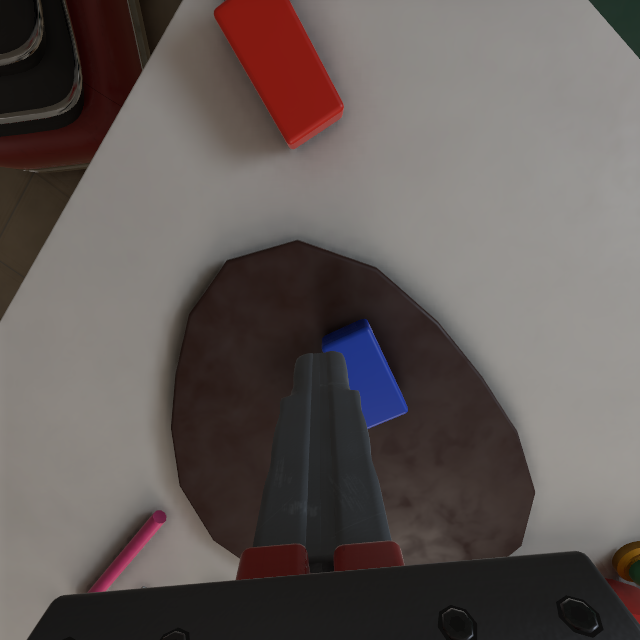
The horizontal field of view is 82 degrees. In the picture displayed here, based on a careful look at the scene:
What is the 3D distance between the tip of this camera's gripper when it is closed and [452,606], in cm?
12.0

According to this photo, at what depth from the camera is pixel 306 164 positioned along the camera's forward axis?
30.6 cm

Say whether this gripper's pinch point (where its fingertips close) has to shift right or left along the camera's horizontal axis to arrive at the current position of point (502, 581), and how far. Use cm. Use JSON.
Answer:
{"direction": "right", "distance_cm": 2.5}

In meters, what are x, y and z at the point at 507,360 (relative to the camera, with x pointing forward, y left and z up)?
(0.355, -0.181, -0.039)

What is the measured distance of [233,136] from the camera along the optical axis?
0.301 meters

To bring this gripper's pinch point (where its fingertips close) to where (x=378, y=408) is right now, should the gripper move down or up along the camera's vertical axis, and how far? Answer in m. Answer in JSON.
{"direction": "down", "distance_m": 0.055}

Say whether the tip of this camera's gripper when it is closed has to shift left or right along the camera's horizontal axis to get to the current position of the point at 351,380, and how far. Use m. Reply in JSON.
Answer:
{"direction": "right", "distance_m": 0.026}

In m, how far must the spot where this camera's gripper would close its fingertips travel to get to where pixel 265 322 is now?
0.175

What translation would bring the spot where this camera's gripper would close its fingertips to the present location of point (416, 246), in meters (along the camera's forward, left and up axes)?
(0.158, -0.085, 0.087)

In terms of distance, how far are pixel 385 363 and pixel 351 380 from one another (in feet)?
0.107

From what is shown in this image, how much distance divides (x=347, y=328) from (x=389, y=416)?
0.087 meters

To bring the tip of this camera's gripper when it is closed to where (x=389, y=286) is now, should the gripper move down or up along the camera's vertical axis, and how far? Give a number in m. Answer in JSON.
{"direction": "up", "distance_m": 0.052}

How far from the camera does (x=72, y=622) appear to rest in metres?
0.052

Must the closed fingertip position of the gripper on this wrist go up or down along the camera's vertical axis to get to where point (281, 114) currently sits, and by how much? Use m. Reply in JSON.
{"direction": "up", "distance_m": 0.173}

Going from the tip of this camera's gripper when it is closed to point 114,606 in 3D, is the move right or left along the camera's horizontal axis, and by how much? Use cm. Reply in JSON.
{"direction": "left", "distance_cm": 3.1}

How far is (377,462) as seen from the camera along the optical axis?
0.375 meters

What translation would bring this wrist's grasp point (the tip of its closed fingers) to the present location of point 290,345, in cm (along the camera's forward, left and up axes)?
(17.3, 2.8, -0.1)

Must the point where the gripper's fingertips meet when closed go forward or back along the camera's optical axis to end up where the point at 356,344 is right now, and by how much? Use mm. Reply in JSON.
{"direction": "forward", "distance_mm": 140}

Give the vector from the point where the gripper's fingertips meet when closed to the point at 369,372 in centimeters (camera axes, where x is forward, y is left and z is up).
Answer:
(14.7, -4.2, -2.2)

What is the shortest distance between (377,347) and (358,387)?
40mm
